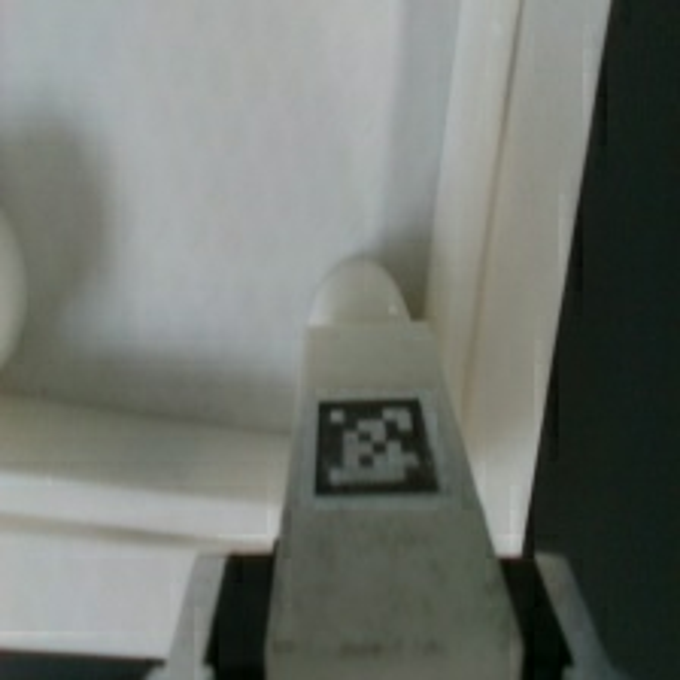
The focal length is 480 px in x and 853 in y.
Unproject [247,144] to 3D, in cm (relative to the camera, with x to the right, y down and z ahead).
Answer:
(-2.8, -3.1, 13.7)

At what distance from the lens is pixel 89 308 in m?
0.142

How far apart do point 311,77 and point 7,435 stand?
0.104 metres

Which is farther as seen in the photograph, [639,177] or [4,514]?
[639,177]

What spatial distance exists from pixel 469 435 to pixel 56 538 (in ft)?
0.367

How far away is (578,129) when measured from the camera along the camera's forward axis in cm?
11.7

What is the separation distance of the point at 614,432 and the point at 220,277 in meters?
0.134

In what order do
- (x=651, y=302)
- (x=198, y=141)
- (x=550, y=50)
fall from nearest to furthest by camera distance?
(x=550, y=50) → (x=198, y=141) → (x=651, y=302)

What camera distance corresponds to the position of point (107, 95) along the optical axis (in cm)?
13.2

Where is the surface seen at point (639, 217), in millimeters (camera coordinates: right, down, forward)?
(93, -21, 151)

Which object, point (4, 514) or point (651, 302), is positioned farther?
point (651, 302)

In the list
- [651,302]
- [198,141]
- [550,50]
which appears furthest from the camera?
[651,302]

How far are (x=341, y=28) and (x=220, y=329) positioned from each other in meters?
0.061

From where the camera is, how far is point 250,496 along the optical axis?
134 mm

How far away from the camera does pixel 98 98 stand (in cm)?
13.2

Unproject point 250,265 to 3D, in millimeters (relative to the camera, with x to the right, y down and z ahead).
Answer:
(-28, -12, 144)

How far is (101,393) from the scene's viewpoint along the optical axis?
0.483 ft

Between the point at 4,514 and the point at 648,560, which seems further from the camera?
the point at 648,560

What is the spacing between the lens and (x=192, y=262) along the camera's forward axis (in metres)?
0.142

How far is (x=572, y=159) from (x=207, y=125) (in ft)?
0.316

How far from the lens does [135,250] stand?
140mm

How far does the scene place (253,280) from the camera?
0.474ft
